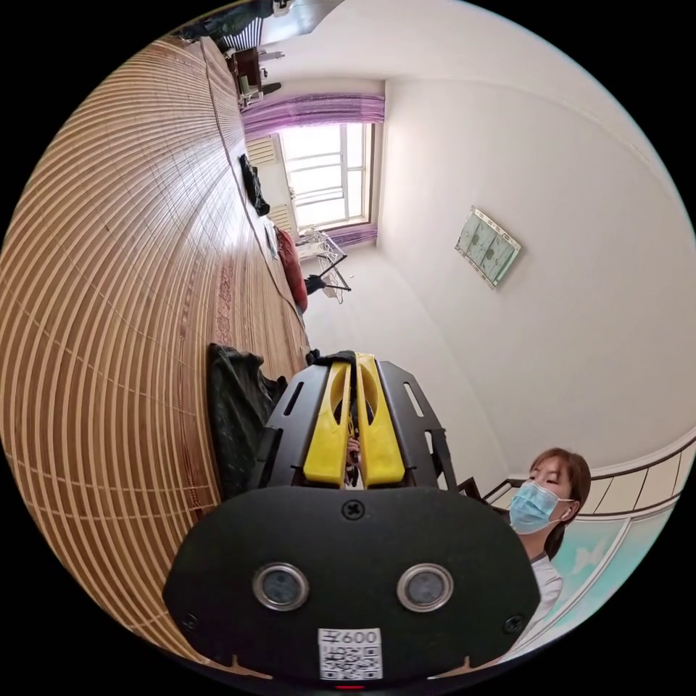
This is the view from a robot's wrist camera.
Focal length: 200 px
depth reading for pixel column 475, row 507 (m): 0.043
lens-to-pixel column 250, row 510 distance (m): 0.043
true distance pixel column 250, row 510 to pixel column 375, row 515 (m): 0.035
shallower of pixel column 397, row 467 and pixel column 277, row 515: pixel column 277, row 515
distance from camera to pixel column 257, row 521 (m): 0.041
pixel column 375, row 515 depth (m): 0.045
